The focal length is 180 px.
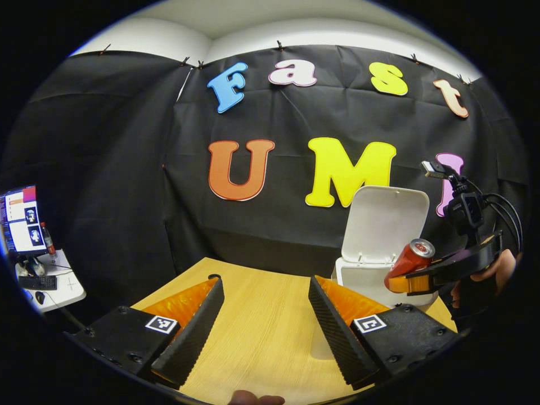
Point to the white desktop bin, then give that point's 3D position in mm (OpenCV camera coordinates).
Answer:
(359, 277), at (201, 188, 335)

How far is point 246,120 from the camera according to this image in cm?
70.4

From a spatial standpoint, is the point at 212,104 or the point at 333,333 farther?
the point at 212,104

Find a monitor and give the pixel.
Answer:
(22, 221)

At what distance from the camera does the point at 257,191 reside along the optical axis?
0.710m

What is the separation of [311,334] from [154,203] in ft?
2.831

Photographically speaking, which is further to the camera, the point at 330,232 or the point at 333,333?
the point at 330,232

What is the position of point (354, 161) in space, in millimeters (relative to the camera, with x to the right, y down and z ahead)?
(321, -180, 615)

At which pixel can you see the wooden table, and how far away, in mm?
(261, 332), 372 mm

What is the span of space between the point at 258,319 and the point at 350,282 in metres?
0.295

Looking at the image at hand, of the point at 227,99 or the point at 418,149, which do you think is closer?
the point at 418,149

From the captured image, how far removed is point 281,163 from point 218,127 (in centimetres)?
35.8

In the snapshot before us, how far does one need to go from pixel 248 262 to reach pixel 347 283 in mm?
488

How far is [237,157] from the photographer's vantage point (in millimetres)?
725

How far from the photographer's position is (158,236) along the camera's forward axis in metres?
0.750

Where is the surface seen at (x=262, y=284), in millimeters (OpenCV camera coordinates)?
(-26, 346, 608)

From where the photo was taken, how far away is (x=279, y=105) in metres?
0.660

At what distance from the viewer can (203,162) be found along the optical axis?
751 mm

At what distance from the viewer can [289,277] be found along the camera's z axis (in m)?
0.656

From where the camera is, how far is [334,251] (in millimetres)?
639
